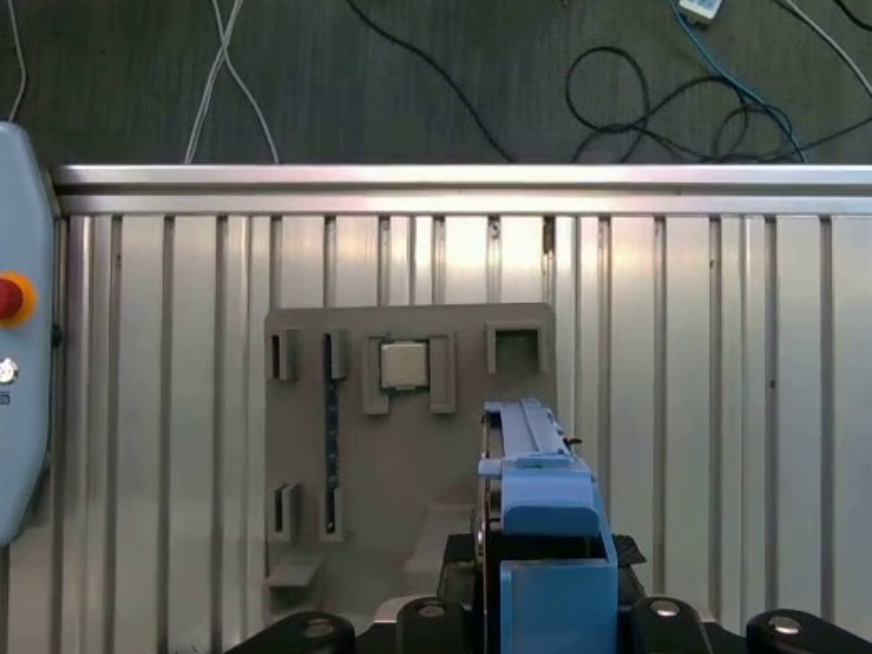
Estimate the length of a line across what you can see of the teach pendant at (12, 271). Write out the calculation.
Actual size ~ 28.9 cm
Endpoints: (12, 126), (12, 541)
Apparent size = 541 - 126 = 415 px
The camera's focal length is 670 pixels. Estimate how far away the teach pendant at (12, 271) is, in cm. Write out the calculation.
Depth = focal length * actual size / apparent size = 670 * 28.9 / 415 = 46.7 cm
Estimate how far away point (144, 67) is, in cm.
136.0
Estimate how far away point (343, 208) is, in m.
0.485
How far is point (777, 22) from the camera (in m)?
1.331
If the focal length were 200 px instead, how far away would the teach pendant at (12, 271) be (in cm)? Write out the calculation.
Depth = focal length * actual size / apparent size = 200 * 28.9 / 415 = 13.9 cm
